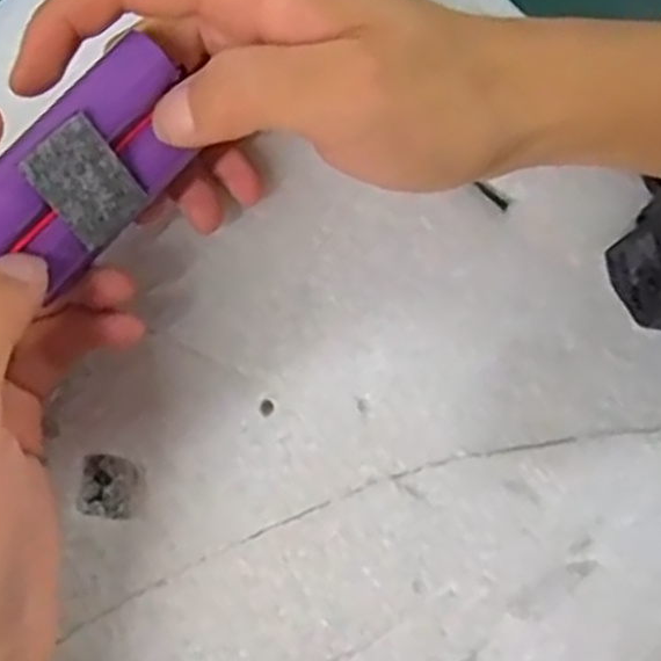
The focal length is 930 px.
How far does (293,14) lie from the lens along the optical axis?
0.704 feet

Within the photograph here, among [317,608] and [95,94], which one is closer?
[95,94]

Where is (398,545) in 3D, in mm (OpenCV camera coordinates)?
(18, 59, 268)

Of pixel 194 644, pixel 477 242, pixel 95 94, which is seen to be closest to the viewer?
pixel 95 94

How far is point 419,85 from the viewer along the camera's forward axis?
0.218 meters

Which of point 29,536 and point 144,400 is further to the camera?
point 144,400

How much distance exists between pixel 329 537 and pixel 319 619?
22 mm

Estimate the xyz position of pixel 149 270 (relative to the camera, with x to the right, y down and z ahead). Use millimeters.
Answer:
(-54, -18, 273)

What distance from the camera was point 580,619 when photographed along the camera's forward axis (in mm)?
269

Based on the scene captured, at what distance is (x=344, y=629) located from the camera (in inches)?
10.30

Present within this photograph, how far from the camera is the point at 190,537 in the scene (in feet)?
0.868

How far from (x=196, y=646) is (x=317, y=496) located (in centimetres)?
5.2

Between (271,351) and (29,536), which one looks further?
(271,351)

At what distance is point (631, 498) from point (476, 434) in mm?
46

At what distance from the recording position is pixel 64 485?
265mm

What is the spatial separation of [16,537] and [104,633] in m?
0.077

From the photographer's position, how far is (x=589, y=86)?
0.243 metres

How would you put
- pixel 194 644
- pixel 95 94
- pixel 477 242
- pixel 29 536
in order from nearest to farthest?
pixel 29 536
pixel 95 94
pixel 194 644
pixel 477 242

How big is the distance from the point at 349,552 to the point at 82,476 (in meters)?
0.079

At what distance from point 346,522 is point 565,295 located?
0.094 m

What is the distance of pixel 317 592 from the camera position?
263 mm

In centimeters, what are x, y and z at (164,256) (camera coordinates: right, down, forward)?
(-5.0, -2.2, 27.4)

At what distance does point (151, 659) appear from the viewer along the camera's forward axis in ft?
0.842
